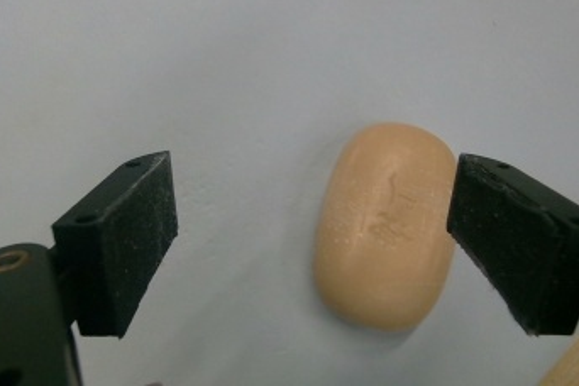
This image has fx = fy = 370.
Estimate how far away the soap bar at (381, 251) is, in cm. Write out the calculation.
Real span ≈ 9.1 cm
Opposite edges: (363, 326), (413, 125)
Apparent span = √((413 − 363)² + (326 − 125)²) = 207 px
Depth = focal length × real span ÷ apparent span = 370 × 9.1 ÷ 207 = 16.3 cm
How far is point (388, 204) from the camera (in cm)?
15.5
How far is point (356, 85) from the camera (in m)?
0.201
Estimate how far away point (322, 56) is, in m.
0.207
